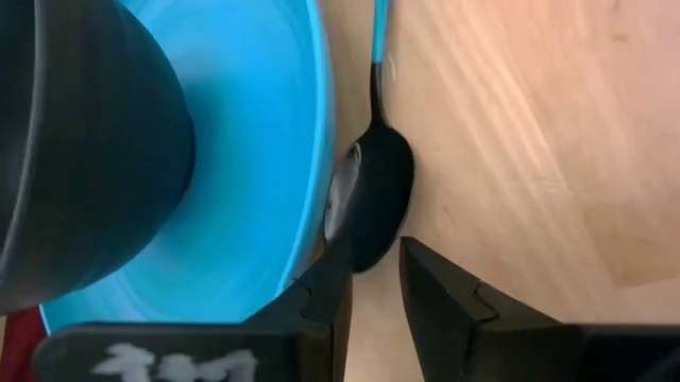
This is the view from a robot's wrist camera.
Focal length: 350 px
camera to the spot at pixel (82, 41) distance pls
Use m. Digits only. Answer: 0.106
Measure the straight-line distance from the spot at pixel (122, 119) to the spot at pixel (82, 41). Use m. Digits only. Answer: 0.025
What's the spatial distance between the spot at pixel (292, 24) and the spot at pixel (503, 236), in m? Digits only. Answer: 0.117
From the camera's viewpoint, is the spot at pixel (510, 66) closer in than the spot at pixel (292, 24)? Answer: Yes
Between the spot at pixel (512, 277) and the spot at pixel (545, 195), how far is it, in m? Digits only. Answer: 0.026
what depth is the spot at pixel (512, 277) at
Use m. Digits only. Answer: 0.104
